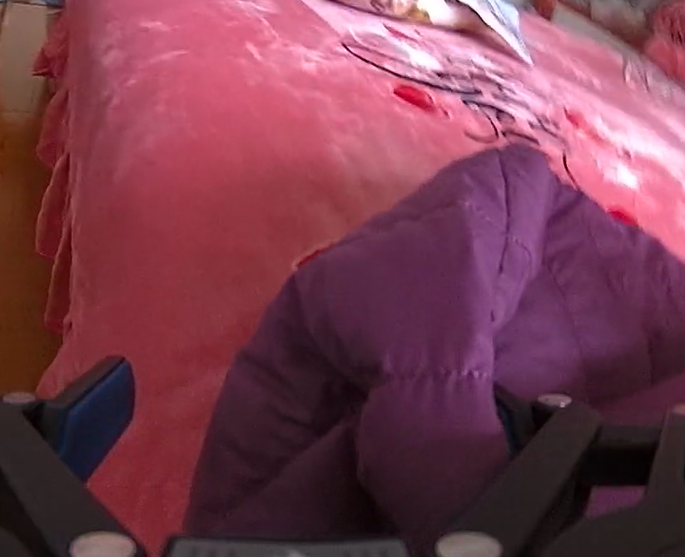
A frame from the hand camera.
The camera is separated from the spot at pixel <569, 455> by 8.4 centimetres.
The camera is separated from the spot at pixel <186, 271> by 27.3 centimetres.
The camera is separated from the spot at pixel <146, 499> by 20.9 centimetres.
The camera is separated from the spot at pixel <32, 156> by 106.1 centimetres.
The camera is separated from the spot at pixel <27, 60> by 135.8 centimetres.
The camera is separated from the spot at pixel <161, 415> by 22.6 centimetres.
